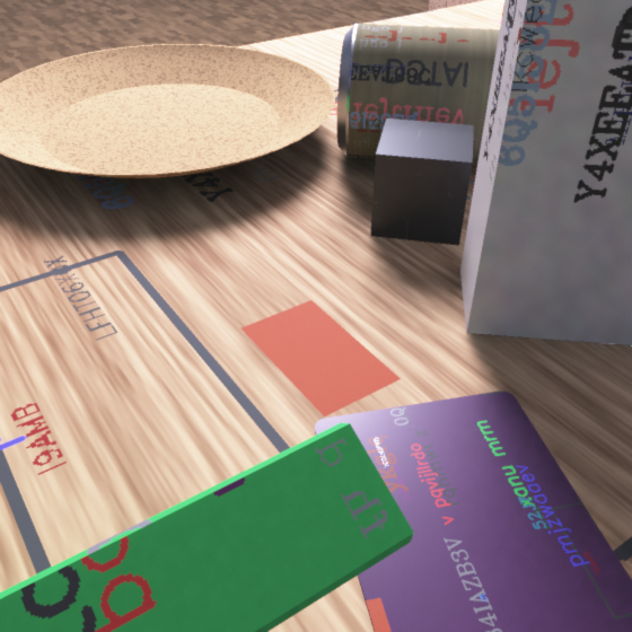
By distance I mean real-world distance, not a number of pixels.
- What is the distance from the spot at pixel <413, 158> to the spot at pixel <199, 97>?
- about 16 cm
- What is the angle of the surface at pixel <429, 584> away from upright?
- about 90 deg
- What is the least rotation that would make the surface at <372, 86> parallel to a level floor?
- about 65 deg
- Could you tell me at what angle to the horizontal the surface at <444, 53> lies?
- about 34 deg
